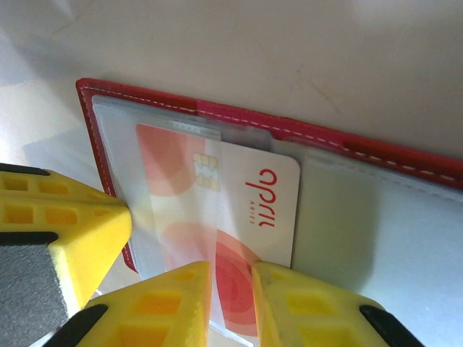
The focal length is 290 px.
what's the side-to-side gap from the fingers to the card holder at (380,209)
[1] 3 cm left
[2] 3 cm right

2

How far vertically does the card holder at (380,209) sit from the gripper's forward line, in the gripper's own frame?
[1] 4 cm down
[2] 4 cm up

2

